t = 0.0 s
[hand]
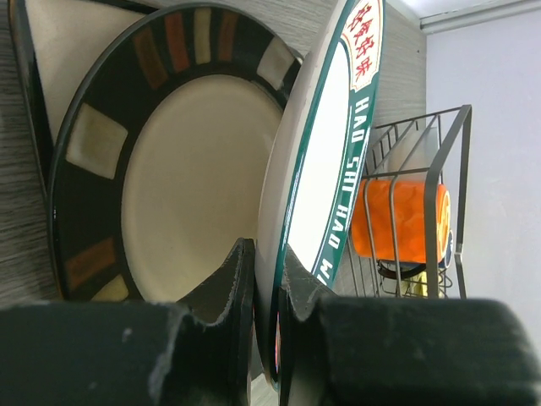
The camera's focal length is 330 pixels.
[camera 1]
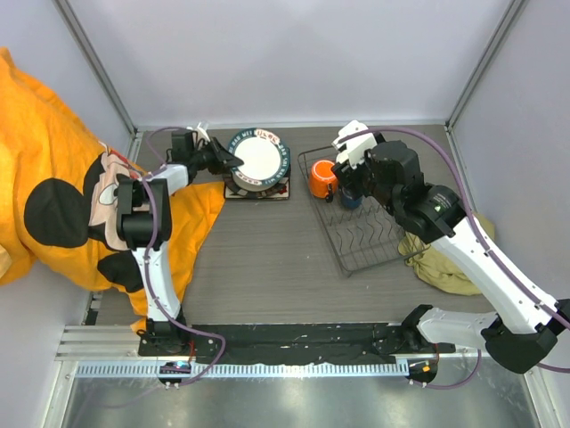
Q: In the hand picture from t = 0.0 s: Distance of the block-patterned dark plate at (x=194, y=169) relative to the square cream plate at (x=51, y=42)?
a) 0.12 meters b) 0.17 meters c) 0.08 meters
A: c
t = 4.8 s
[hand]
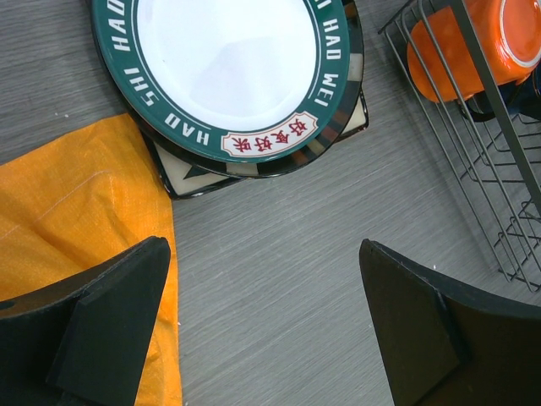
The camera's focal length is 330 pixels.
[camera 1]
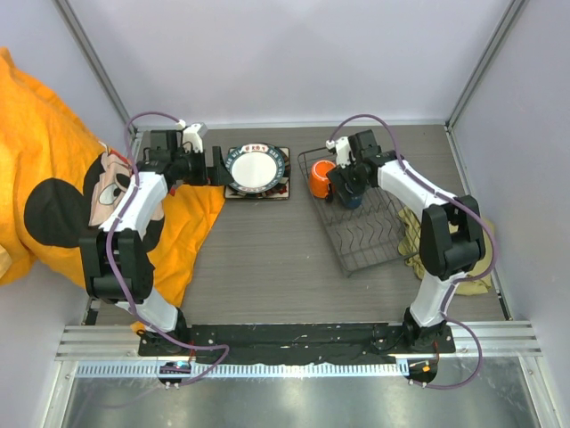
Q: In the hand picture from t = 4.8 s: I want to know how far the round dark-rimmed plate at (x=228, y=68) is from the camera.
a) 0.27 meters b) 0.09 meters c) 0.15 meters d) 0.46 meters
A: a
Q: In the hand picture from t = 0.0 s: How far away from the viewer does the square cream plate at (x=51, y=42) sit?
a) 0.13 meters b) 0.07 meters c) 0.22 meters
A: a
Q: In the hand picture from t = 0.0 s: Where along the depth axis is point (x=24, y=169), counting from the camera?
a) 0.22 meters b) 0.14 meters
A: b
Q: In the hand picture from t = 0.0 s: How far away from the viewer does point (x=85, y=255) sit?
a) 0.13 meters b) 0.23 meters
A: a
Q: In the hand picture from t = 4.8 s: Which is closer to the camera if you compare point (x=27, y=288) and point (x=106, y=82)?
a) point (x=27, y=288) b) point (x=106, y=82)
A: a
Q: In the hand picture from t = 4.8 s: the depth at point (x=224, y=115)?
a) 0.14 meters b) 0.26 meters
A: b
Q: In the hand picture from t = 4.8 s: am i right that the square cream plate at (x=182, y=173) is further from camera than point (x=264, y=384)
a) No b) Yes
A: a
